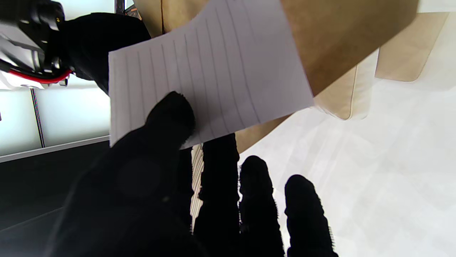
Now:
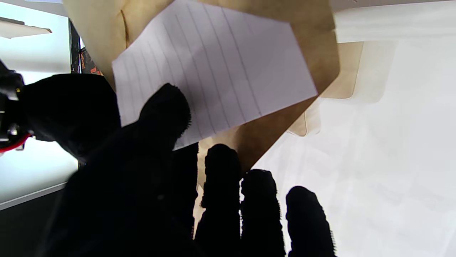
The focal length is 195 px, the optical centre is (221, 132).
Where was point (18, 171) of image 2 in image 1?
[70, 120]
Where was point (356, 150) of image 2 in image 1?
[406, 143]
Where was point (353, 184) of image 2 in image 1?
[394, 179]
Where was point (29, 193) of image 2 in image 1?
[78, 140]
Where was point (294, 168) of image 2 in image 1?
[327, 152]
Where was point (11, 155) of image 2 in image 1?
[65, 105]
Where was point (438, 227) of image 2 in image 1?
out of view
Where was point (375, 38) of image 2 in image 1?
out of view
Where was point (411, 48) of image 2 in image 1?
out of view
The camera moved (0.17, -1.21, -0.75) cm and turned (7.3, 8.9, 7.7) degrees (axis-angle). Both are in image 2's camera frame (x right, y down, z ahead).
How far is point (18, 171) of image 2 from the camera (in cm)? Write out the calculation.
Same point in image 1: (70, 120)
Lens distortion: small
Without the rotation = (70, 120) rotated by (-7.3, -8.9, -7.7) degrees = (14, 171)
Disparity in x = 14 - 18 = -4 px, too small to triangulate
Depth by eye ≈ 257.1 cm
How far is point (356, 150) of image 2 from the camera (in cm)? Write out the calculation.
Same point in image 1: (406, 143)
Lens distortion: small
Without the rotation = (406, 143) rotated by (-7.3, -8.9, -7.7) degrees = (358, 145)
Disparity in y = 145 - 150 = -5 px, too small to triangulate
Depth by eye ≈ 39.7 cm
